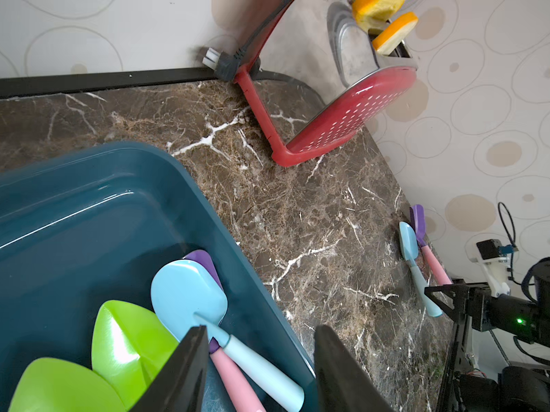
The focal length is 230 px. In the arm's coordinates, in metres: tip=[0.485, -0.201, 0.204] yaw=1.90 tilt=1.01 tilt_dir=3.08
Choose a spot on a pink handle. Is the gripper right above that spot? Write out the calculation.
Pink handle: at (238, 388)
Where the gripper would land: (169, 325)
Error right in the image ≈ 0.078 m
Error up in the image ≈ -0.056 m
Image right, in the arm's axes = (cos(yaw), sin(yaw)) = (cos(1.90), sin(1.90)) = (-0.323, 0.946)
Image up, in the arm's axes = (-sin(yaw), cos(yaw)) = (-0.946, -0.323)
Move = error right × image right + error up × image up = 0.078 × (-0.323, 0.946) + (-0.056) × (-0.946, -0.323) = (0.028, 0.092) m
New position = tip + move = (0.485, -0.201) + (0.028, 0.092) = (0.513, -0.109) m
Length of the move = √(0.028² + 0.092²) = 0.096 m
Lined up (within 0.02 m)? 0.096 ≥ 0.02, so no
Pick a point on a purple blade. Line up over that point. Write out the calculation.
Purple blade: at (199, 255)
Where the gripper would land: (169, 325)
Error right in the image ≈ 0.021 m
Error up in the image ≈ 0.067 m
Image right, in the arm's axes = (cos(yaw), sin(yaw)) = (cos(1.90), sin(1.90)) = (-0.323, 0.946)
Image up, in the arm's axes = (-sin(yaw), cos(yaw)) = (-0.946, -0.323)
Move = error right × image right + error up × image up = 0.021 × (-0.323, 0.946) + 0.067 × (-0.946, -0.323) = (-0.070, -0.002) m
New position = tip + move = (0.485, -0.201) + (-0.070, -0.002) = (0.415, -0.203) m
Length of the move = √((-0.070)² + (-0.002)²) = 0.070 m
Already lined up (within 0.02 m)? 0.070 ≥ 0.02, so no
